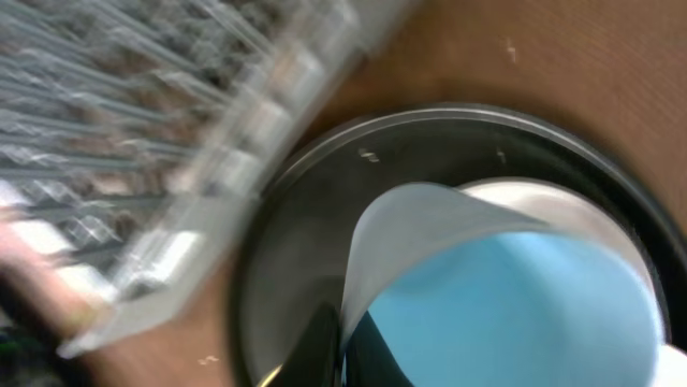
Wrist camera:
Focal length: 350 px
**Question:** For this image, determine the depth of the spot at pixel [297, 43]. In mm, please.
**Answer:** The spot at pixel [297, 43] sits about 206 mm away.

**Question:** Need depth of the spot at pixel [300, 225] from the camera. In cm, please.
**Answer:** Roughly 30.7 cm from the viewpoint.

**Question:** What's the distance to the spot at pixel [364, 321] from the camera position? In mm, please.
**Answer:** It's about 79 mm away.

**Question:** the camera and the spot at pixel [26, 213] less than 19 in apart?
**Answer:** Yes

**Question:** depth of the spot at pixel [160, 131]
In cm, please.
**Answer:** It's 32.7 cm away.

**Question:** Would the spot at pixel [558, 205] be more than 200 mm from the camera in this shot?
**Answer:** Yes

